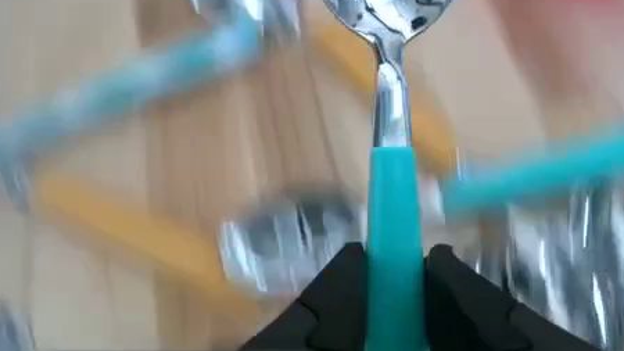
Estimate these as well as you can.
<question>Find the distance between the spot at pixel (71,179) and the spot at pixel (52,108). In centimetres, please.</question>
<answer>~3.7cm</answer>
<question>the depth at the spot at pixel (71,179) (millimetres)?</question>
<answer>~193mm</answer>
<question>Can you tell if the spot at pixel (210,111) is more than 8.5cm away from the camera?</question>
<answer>yes</answer>
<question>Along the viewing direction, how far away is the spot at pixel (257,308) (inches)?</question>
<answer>~6.6in</answer>
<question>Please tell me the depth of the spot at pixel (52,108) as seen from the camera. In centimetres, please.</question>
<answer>~20.7cm</answer>
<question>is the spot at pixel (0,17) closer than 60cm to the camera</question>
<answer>yes</answer>
